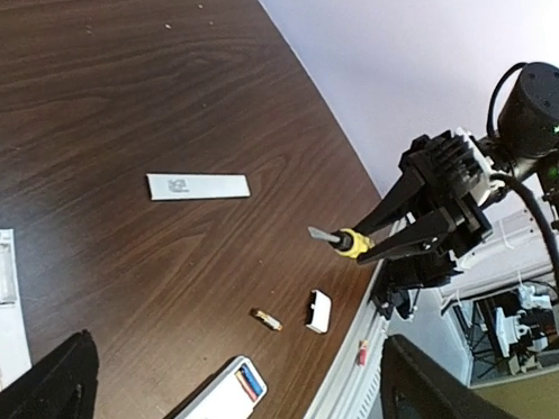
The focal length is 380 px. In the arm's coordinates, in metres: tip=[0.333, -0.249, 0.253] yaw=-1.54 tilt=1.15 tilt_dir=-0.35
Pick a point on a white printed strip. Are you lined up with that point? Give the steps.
White printed strip: pixel (165, 185)
Going straight down, the gripper lands at: (41, 356)
Gap right in the picture ≈ 0.098 m
Gap up in the picture ≈ 0.197 m
Picture right, in the arm's axes = (cos(yaw), sin(yaw)) = (cos(-1.54), sin(-1.54)) = (0.031, -1.000)
Picture up, in the arm's axes = (-sin(yaw), cos(yaw)) = (1.000, 0.031)
Move = gap right × picture right + gap up × picture up = 0.098 × (0.031, -1.000) + 0.197 × (1.000, 0.031) = (0.200, -0.092) m
Target = tip + move = (0.333, -0.249) + (0.200, -0.092) = (0.533, -0.341) m
Length of the move = √(0.200² + (-0.092)²) = 0.220 m
Lined up (within 0.02 m)? 0.220 ≥ 0.02, so no
